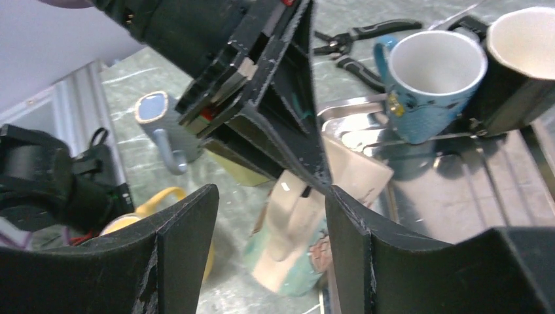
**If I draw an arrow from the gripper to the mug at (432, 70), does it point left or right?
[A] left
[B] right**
[B]

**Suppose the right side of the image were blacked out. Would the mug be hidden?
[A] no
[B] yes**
[B]

